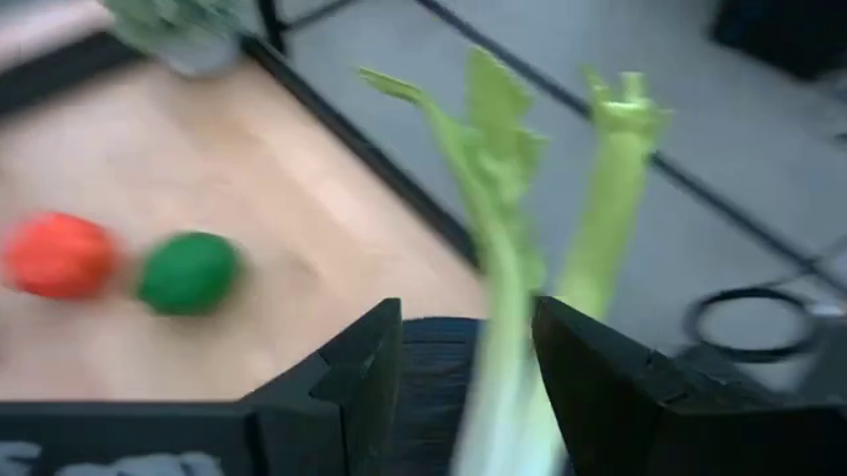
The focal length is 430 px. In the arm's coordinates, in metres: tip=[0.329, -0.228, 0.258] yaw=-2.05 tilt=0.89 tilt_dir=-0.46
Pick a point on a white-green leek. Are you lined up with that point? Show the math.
White-green leek: pixel (507, 270)
Where the gripper would land if lowered straight down: (445, 430)
Offset right in the picture ~ 0.027 m
Offset up in the picture ~ 0.055 m
Picture right, in the arm's axes = (cos(yaw), sin(yaw)) = (cos(-2.05), sin(-2.05)) = (-0.461, -0.887)
Picture up, in the arm's axes = (-sin(yaw), cos(yaw)) = (0.887, -0.461)
Move = offset right * picture right + offset up * picture up = 0.027 * (-0.461, -0.887) + 0.055 * (0.887, -0.461) = (0.036, -0.049) m
New position = tip + move = (0.329, -0.228) + (0.036, -0.049) = (0.365, -0.277) m
Distance to move = sqrt(0.036**2 + (-0.049)**2) = 0.061 m
Lined up (within 0.02 m)? 0.061 >= 0.02, so no
